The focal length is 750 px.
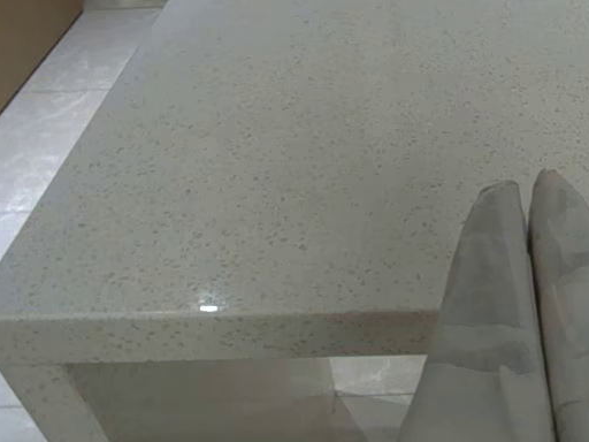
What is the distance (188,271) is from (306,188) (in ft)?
0.335

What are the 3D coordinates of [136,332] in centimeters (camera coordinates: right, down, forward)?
(-8.6, 6.4, 45.6)

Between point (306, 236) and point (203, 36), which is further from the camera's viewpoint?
point (203, 36)

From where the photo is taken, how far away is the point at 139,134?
1.975 feet

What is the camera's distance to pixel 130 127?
2.010 feet

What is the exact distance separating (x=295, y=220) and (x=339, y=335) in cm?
9.5

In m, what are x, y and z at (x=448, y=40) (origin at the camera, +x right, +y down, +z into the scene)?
(0.141, -0.164, 0.674)

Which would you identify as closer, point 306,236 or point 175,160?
point 306,236

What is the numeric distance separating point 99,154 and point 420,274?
267mm

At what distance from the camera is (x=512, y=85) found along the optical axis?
0.598 metres

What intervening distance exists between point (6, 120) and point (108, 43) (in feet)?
1.911

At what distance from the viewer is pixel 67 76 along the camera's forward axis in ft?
9.318

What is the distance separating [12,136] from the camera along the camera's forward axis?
2.546 m

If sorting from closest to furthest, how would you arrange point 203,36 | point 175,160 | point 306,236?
point 306,236 < point 175,160 < point 203,36

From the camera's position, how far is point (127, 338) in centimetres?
46.2

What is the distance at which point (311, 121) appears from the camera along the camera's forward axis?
0.592 m

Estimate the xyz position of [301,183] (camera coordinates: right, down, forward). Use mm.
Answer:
(9, -25, 526)

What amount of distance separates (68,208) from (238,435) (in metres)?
0.397

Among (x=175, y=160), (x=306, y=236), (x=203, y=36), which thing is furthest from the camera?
(x=203, y=36)

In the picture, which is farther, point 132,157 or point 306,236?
point 132,157

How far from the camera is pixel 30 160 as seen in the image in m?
2.405

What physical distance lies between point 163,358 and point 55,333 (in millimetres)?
61

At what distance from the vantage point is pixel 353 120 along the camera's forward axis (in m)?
0.585
